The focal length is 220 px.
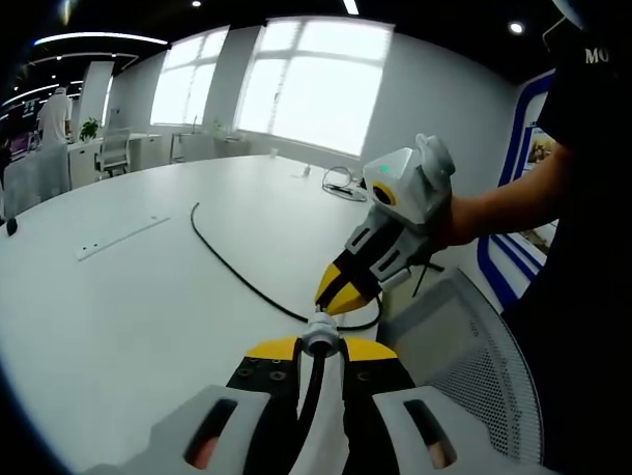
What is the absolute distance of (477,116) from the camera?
155.6cm

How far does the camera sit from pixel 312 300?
1.282 feet

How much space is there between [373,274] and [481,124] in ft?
8.05

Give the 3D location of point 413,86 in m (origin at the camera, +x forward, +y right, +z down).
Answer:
(1.730, 1.016, -1.586)

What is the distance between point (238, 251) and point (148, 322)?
0.26 metres

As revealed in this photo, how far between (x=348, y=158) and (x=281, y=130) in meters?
0.95

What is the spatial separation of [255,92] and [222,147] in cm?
92.0

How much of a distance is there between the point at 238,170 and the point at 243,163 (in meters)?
0.26

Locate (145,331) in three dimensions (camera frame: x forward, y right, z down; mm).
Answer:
(221, -244, 132)

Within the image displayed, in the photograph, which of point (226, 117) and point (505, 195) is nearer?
point (505, 195)

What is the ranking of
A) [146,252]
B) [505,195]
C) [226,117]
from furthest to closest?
[226,117], [146,252], [505,195]

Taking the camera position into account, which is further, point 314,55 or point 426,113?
point 314,55

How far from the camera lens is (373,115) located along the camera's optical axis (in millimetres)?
2015

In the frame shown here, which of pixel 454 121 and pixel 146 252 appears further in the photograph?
pixel 454 121

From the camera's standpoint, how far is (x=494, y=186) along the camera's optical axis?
1.71 meters

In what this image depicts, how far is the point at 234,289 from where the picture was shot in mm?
361

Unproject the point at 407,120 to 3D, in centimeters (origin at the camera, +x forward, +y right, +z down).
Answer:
(189.4, 94.0, -120.8)

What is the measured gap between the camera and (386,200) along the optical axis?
7.64 inches

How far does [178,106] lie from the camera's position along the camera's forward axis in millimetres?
2927

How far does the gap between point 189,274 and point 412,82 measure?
251.0 centimetres

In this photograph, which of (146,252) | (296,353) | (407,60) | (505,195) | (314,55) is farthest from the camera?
(314,55)

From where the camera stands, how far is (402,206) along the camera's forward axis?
184mm

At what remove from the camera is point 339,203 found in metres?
1.01
